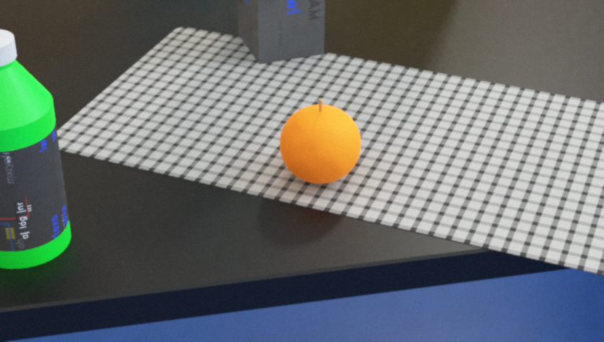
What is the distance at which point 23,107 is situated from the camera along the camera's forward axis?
2.365 feet

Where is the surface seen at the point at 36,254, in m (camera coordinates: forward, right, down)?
(0.773, -0.186, 0.058)

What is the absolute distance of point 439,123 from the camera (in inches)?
37.19

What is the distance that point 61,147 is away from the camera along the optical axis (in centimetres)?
91.1

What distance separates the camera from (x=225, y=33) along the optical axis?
3.589 ft

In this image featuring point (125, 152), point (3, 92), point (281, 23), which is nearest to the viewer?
point (3, 92)

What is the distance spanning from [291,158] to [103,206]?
147 millimetres

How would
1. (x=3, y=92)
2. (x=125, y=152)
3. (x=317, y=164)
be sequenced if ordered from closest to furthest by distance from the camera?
(x=3, y=92) → (x=317, y=164) → (x=125, y=152)

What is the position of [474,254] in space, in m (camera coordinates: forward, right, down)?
(0.795, 0.124, 0.060)

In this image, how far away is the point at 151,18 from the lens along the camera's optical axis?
1123 millimetres

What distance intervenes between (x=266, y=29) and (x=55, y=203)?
32.6 cm

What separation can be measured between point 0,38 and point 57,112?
0.25 metres

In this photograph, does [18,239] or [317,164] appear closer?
[18,239]

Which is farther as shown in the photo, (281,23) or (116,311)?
(281,23)

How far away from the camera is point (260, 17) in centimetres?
101.1

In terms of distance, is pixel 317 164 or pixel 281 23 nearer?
pixel 317 164

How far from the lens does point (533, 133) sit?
0.93 meters

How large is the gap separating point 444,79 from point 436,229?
23.8 cm

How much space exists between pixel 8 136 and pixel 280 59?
0.38m

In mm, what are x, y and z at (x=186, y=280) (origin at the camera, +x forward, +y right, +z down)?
(763, -80, 76)

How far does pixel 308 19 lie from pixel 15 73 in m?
0.37

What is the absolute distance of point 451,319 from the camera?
175.0cm

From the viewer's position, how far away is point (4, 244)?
2.501 feet
